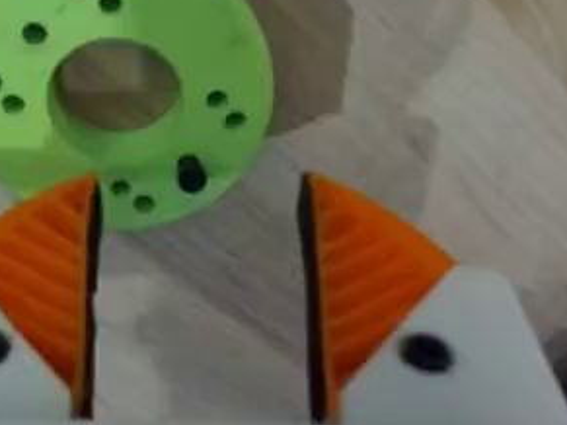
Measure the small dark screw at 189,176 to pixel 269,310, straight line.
around 8.4cm
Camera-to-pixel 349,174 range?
around 24.1cm
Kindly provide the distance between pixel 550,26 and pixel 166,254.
around 14.2cm
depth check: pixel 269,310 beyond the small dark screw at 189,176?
yes
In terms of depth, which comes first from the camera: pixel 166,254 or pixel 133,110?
pixel 133,110
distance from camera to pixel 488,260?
around 27.1cm
